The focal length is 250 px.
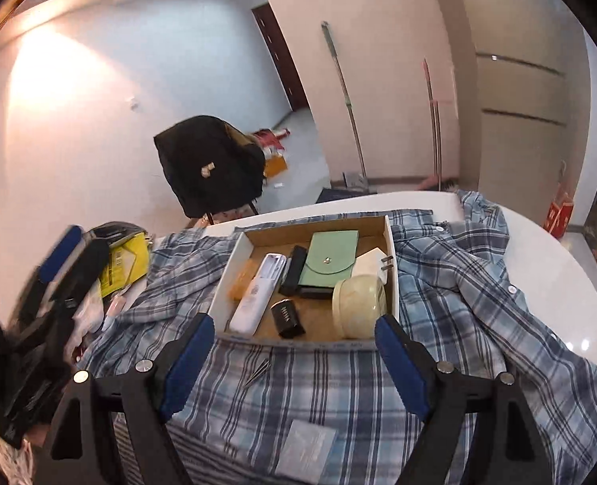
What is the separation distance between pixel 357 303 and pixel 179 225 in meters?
2.11

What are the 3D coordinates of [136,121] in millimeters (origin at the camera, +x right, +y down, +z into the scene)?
(-1294, -990, 1469)

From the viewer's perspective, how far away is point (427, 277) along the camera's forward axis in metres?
0.29

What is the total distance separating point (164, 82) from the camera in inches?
64.59

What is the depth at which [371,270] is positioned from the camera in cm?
28.5

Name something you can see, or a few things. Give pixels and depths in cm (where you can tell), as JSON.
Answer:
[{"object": "rumpled blue-and-white plaid shirt", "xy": [472, 272], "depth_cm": 23.8}, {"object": "glossy white rounded worktop", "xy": [564, 264]}, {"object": "shallow cardboard box", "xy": [389, 240], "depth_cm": 31.1}, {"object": "yellow plastic packet", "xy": [125, 260], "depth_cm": 53.6}]

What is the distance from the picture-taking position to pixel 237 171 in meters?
1.40

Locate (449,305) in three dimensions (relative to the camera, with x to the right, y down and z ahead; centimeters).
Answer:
(17.6, 7.2, 23.8)

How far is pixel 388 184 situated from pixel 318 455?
5.560ft

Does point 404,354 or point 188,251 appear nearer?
point 404,354

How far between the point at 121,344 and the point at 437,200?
0.66 metres

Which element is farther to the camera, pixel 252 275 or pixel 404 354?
pixel 252 275

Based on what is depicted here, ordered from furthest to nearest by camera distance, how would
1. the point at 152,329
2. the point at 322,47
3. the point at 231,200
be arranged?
1. the point at 231,200
2. the point at 322,47
3. the point at 152,329

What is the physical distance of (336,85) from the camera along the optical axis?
1247mm

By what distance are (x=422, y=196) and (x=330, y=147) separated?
1299 millimetres

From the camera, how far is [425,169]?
1.43 m

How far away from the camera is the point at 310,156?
2404mm

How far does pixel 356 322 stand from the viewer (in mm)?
224
